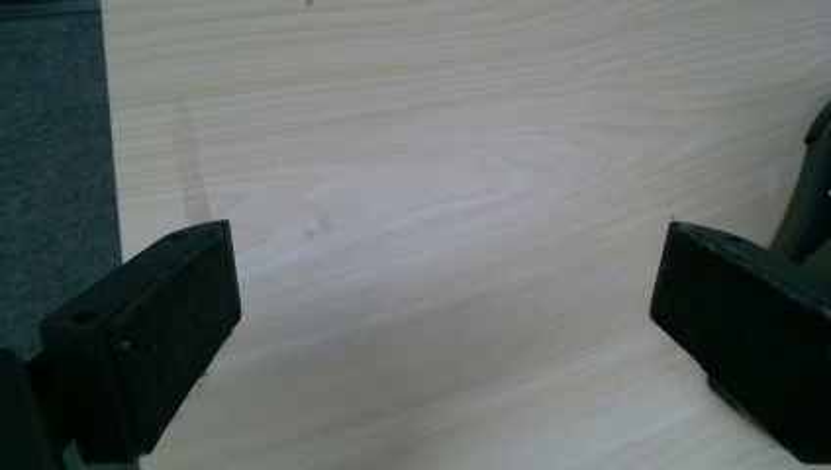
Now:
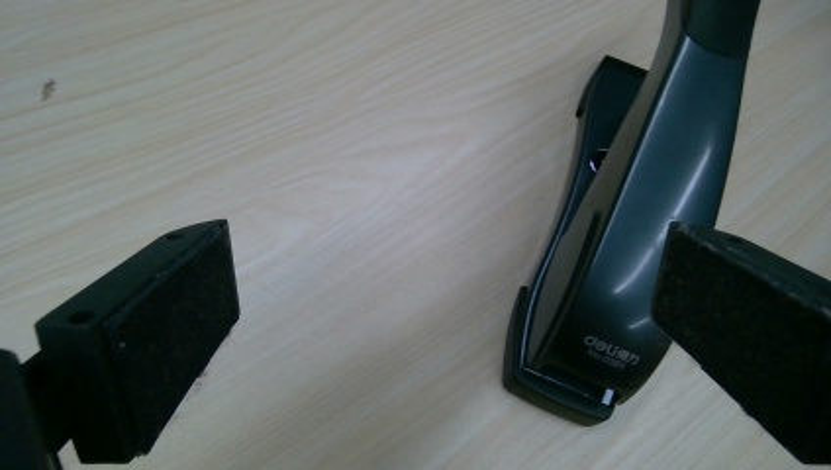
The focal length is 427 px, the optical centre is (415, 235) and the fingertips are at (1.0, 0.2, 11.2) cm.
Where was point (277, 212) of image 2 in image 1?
[506, 158]
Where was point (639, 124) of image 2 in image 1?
out of view
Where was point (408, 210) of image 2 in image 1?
[629, 190]
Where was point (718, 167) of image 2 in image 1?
out of view
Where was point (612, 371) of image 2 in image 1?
out of view
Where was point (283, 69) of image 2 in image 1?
[519, 27]
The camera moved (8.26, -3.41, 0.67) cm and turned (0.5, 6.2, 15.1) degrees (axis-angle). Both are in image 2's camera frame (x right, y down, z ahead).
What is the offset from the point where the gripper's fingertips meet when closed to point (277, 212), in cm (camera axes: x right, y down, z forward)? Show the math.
In image 1: (506, 158)
Lens distortion: small
Corrected for the turn = (506, 158) rotated by (-0.5, -6.2, -15.1) degrees = (437, 148)
Parallax in x = 437 - 277 = 160 px
Pixels from centre = 437 - 415 = 22 px
Depth = (focal length * move right - pixels from centre * move ahead) / parallax = (427 * 8.26 - 22 * 0.67) / 160 = (3527.02 - 14.74) / 160 = 3512.28 / 160 = 22.0 cm
Right of the camera = (x - centre x) * depth / focal length = (277 - 415) * 22.0 / 427 = -7.1 cm
Down from the camera = (y - centre y) * depth / focal length = (212 - 235) * 22.0 / 427 = -1.2 cm
Offset = (right, down, depth) - fingertips = (-7.1, -1.2, 22.0) - (1.0, 0.2, 11.2) = (-8.1, -1.4, 10.8) cm
Would closing now pinch that exact spot? no
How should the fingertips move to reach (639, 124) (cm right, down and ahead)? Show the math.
In image 1: out of view, so can't triangulate
Depth by eye ≈ 17.3 cm
Right of the camera = (x - centre x) * depth / focal length = (639 - 415) * 17.3 / 427 = 9.1 cm
Down from the camera = (y - centre y) * depth / focal length = (124 - 235) * 17.3 / 427 = -4.5 cm
Offset = (right, down, depth) - fingertips = (9.1, -4.5, 17.3) - (1.0, 0.2, 11.2) = (8.1, -4.7, 6.1) cm
Would closing now pinch that exact spot? no
